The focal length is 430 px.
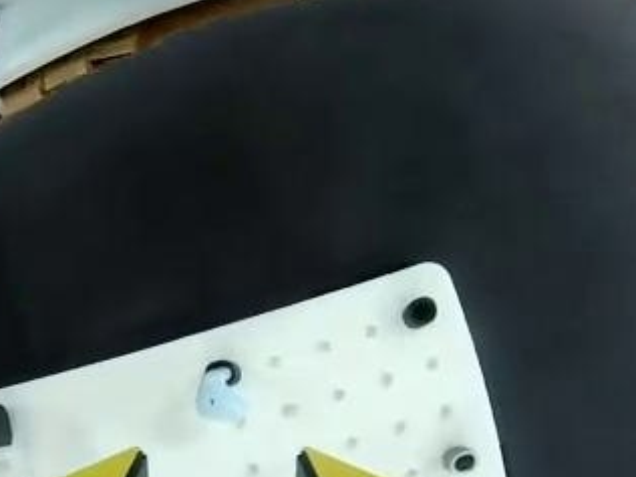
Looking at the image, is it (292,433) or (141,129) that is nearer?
(292,433)

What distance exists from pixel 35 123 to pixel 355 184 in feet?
0.656

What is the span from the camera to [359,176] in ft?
0.651

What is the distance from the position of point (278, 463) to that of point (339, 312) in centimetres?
6.5

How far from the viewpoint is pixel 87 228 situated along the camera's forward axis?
0.630 ft

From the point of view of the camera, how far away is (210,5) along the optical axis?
1284 millimetres

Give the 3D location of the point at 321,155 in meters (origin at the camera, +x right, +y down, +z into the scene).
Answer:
(0.002, -0.040, 0.203)

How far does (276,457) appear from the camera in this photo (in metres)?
0.149

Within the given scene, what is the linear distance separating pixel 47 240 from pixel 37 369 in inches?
2.70

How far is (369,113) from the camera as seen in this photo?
0.211 meters

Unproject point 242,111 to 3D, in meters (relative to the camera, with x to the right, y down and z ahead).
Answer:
(-0.037, -0.067, 0.213)

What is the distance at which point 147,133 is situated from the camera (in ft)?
0.692

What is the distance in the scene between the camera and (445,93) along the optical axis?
217 millimetres

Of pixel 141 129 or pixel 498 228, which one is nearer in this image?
pixel 498 228

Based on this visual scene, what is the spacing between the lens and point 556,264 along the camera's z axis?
7.20 inches

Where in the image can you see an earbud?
(222,395)

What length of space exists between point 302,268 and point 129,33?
1.393 metres

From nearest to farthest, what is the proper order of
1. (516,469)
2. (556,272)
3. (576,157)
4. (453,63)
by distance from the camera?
(516,469) → (556,272) → (576,157) → (453,63)
